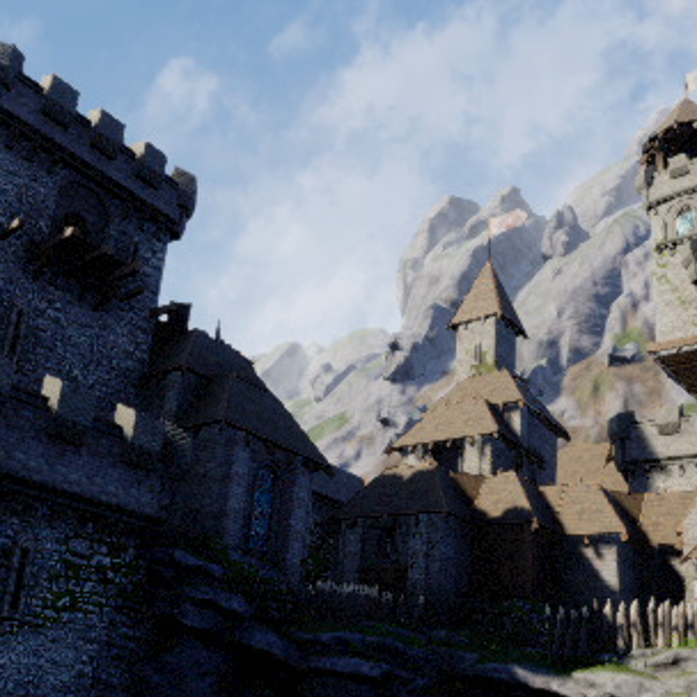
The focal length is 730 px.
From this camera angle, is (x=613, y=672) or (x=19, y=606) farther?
(x=613, y=672)

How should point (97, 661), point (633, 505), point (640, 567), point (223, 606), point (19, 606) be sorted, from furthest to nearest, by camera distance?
point (633, 505) > point (640, 567) > point (223, 606) > point (97, 661) > point (19, 606)

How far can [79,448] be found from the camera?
76.1ft

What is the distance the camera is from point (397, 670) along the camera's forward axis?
2591cm

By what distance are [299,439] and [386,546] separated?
10.9 m

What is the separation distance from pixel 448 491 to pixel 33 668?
22.5 meters

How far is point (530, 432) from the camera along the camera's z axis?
46.8 metres

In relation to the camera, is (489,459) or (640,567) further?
(489,459)

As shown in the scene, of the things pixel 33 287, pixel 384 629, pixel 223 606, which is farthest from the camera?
pixel 33 287

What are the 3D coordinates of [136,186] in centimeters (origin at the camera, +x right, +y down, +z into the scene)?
(-1024, -744, 3531)

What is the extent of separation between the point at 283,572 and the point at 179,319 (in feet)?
47.0

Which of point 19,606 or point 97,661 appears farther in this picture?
point 97,661

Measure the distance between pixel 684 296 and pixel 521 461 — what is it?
27.5 m

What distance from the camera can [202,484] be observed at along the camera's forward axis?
2851 cm

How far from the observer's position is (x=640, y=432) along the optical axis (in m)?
53.0

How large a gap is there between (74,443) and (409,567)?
18.6 meters

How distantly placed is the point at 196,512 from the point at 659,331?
157 feet

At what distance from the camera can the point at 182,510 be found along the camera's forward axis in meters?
28.7

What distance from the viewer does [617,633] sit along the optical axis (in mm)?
29162

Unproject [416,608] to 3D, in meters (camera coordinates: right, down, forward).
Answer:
(2.89, 11.56, 31.54)

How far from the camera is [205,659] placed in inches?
957

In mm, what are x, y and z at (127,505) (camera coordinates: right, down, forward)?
(-7716, 5504, 24178)

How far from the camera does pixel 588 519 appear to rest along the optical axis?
37.6m
